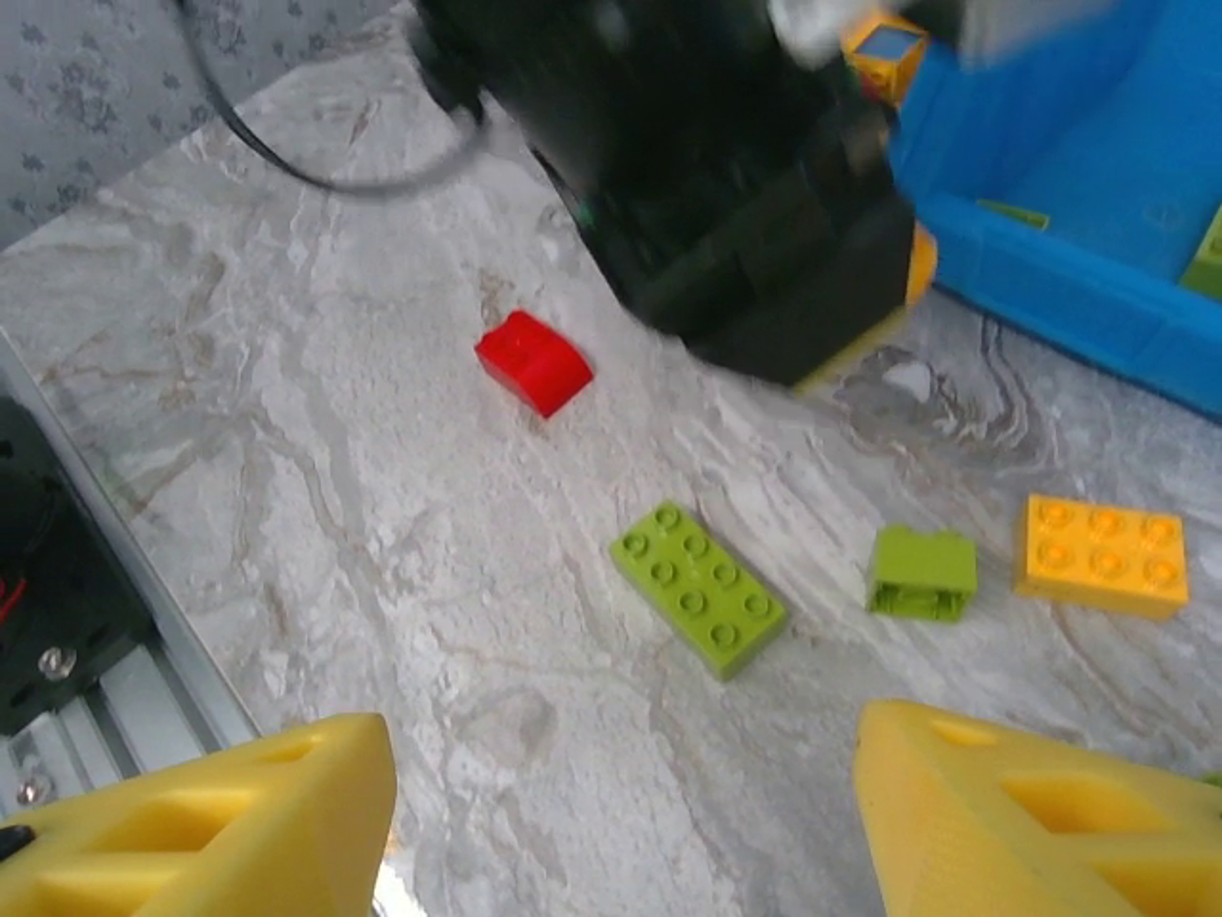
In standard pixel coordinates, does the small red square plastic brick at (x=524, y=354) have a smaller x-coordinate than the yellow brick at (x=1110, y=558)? Yes.
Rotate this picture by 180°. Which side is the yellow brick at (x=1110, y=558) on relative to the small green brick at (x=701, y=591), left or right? Left.
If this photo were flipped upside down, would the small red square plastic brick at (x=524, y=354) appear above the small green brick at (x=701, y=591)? No.
